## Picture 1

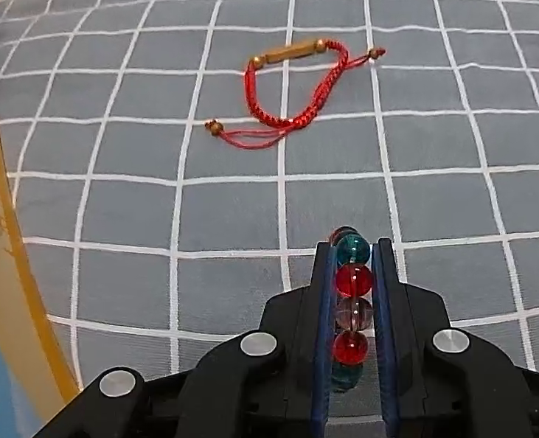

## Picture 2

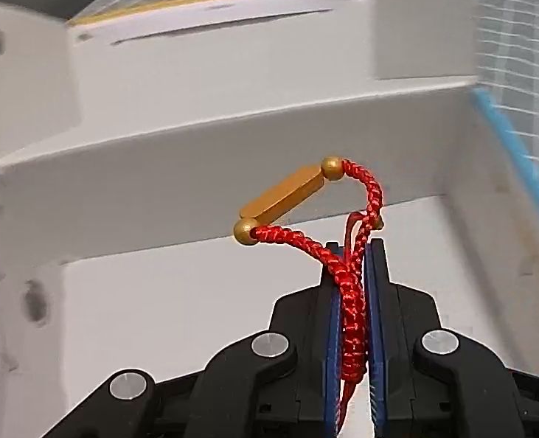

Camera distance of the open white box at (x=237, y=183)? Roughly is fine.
30cm
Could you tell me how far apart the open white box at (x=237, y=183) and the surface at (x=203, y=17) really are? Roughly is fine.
23cm
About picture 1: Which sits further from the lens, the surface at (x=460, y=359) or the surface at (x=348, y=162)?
the surface at (x=348, y=162)
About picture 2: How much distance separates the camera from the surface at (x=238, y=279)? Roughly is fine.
33cm
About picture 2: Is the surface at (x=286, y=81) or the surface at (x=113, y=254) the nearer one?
the surface at (x=113, y=254)
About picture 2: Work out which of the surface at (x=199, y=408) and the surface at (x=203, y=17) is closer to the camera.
the surface at (x=199, y=408)
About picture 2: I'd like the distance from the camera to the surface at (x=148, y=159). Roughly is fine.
27cm
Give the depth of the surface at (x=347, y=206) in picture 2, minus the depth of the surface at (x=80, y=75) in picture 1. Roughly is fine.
9cm
